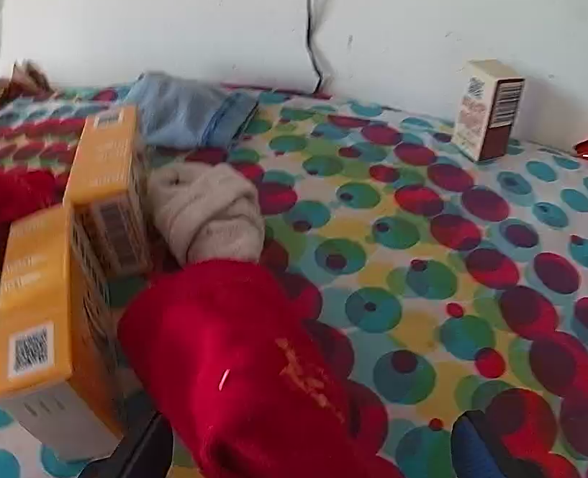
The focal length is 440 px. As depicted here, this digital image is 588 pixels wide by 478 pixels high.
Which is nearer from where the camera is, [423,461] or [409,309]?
[423,461]

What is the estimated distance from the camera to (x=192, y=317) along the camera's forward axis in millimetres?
123

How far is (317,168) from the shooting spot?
264 millimetres

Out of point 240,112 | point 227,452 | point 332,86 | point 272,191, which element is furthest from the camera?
point 332,86

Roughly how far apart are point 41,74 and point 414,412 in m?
0.472

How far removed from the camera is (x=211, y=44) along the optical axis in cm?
33.6

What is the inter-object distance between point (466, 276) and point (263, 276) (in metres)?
0.104

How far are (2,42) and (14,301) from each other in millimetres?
422

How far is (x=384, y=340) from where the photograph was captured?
174 mm

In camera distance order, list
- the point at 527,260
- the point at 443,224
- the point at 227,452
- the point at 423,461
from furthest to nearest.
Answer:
the point at 443,224 → the point at 527,260 → the point at 423,461 → the point at 227,452

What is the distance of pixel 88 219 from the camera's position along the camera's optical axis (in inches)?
6.88

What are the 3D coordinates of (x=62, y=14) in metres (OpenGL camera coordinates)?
(-0.221, 0.224, -0.345)

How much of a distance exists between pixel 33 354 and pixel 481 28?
31.2 cm

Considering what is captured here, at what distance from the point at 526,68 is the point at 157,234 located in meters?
0.266

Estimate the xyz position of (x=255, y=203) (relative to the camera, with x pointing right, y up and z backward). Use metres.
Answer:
(-0.018, 0.017, -0.204)

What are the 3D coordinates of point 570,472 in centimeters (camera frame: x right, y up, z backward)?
(10.4, -8.4, -12.4)

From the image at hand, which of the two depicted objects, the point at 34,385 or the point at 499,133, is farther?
the point at 499,133

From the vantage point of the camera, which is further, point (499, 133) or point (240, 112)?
point (240, 112)

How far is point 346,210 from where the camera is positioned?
0.768 ft

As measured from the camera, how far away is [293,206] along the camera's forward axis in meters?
0.237

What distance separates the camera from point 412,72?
30.3cm

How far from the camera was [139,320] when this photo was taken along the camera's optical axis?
138mm

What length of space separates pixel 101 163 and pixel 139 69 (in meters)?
0.225
